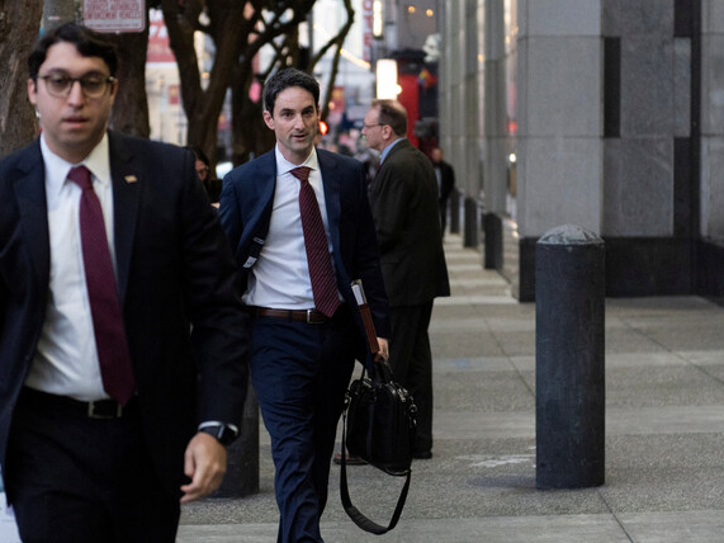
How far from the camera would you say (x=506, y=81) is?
21106mm

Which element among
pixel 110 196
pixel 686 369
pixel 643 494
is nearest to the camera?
pixel 110 196

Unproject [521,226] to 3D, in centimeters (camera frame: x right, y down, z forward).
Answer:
(163, -46, 1723)

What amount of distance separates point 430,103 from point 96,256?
7309cm

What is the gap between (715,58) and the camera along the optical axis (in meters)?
17.0

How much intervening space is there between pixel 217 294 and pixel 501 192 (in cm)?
1932

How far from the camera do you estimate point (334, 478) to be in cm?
872

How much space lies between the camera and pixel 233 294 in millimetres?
3991

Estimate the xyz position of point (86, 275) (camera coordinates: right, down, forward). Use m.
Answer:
(-0.61, 0.01, 3.74)

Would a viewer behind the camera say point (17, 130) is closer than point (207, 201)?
No

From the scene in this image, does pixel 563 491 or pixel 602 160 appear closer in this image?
pixel 563 491

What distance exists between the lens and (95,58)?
3.82m

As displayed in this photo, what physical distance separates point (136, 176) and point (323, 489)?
262 centimetres

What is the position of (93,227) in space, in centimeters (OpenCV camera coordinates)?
(-60, -10, 376)

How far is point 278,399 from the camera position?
6.03 m

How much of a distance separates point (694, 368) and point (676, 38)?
6109mm

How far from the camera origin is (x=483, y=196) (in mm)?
25837

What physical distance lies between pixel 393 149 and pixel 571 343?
181 centimetres

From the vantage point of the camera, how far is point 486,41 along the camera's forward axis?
81.5 ft

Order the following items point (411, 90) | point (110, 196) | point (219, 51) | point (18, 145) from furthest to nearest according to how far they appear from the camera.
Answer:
point (411, 90), point (219, 51), point (18, 145), point (110, 196)

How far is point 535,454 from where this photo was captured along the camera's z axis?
8585mm

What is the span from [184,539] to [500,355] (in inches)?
259

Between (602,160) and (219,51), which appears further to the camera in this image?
(219,51)
